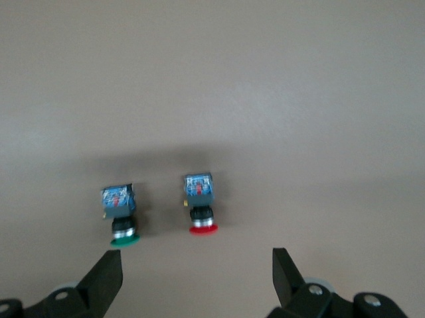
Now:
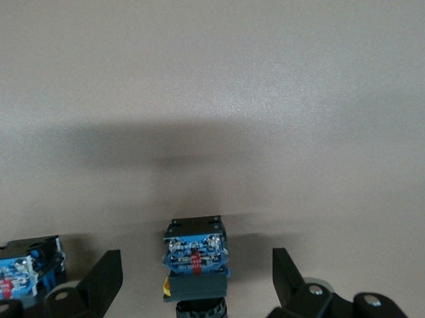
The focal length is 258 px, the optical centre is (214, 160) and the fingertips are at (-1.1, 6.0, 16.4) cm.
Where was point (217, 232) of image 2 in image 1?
[208, 175]
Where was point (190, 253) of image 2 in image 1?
[196, 185]
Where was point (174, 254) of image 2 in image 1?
[189, 185]
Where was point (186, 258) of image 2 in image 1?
[194, 187]
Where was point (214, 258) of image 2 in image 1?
[206, 186]
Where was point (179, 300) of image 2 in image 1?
[191, 206]
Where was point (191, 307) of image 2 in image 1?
[196, 210]
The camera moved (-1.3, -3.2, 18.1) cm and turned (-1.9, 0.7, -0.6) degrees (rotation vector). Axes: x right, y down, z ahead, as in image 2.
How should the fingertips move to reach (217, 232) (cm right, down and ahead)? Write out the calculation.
Same point in image 1: (208, 175)
Lens distortion: small
Without the rotation = (208, 175) rotated by (1.9, -0.7, 0.6) degrees = (205, 166)
Parallax in y = 166 − 232 = -66 px
Pixels from centre = 166 − 160 = 6 px
Depth = (focal length × move down − pixels from centre × move ahead) / parallax = (258 × (-3.2) − 6 × 18.1) / (-66) = (-825.6 − 108.6) / (-66) = -934.2 / (-66) = 14.2 cm
Right of the camera = (x − centre x) × depth / focal length = (217 − 214) × 14.2 / 258 = 0.2 cm
Down from the camera = (y − centre y) × depth / focal length = (232 − 160) × 14.2 / 258 = 4.0 cm
Offset = (right, down, depth) − fingertips = (0.2, 4.0, 14.2) − (-1.1, 6.0, 16.4) = (1.3, -2.0, -2.2) cm
Is that point where the fingertips would close? no
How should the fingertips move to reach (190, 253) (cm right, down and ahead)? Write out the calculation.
Same point in image 1: (196, 185)
Lens distortion: small
Without the rotation = (196, 185) rotated by (1.9, -0.7, 0.6) degrees = (193, 176)
Parallax in y = 176 − 253 = -77 px
Pixels from centre = 176 − 160 = 16 px
Depth = (focal length × move down − pixels from centre × move ahead) / parallax = (258 × (-3.2) − 16 × 18.1) / (-77) = (-825.6 − 289.6) / (-77) = -1115.2 / (-77) = 14.5 cm
Right of the camera = (x − centre x) × depth / focal length = (190 − 214) × 14.5 / 258 = -1.3 cm
Down from the camera = (y − centre y) × depth / focal length = (253 − 160) × 14.5 / 258 = 5.2 cm
Offset = (right, down, depth) − fingertips = (-1.3, 5.2, 14.5) − (-1.1, 6.0, 16.4) = (-0.2, -0.8, -1.9) cm
Is that point where the fingertips would close? yes
